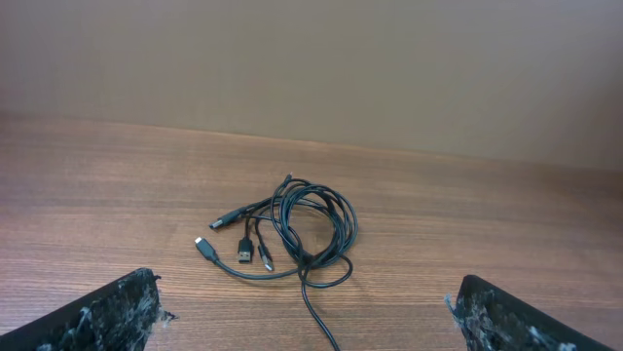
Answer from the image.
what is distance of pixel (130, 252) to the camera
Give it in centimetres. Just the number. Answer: 31.7
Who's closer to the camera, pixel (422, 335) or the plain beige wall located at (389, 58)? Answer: pixel (422, 335)
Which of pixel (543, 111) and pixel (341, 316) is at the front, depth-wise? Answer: pixel (341, 316)
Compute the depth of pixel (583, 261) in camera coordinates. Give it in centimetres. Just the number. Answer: 42.0
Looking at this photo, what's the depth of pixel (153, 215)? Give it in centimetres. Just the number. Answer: 36.8
